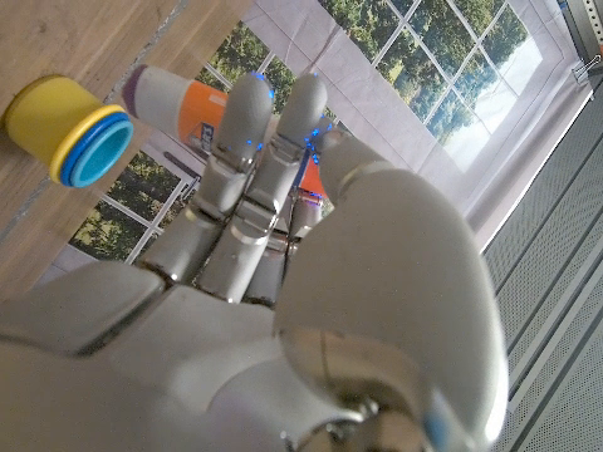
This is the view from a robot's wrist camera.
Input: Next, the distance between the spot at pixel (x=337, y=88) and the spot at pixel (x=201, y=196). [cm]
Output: approximately 65.9 centimetres
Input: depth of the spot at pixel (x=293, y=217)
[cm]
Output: approximately 13.3 centimetres
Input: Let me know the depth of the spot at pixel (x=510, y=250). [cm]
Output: approximately 142.9 centimetres
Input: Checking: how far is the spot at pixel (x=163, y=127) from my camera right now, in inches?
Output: approximately 5.0 inches
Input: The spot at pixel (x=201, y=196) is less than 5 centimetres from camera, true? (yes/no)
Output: no
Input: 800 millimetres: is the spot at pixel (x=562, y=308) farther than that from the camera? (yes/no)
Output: yes
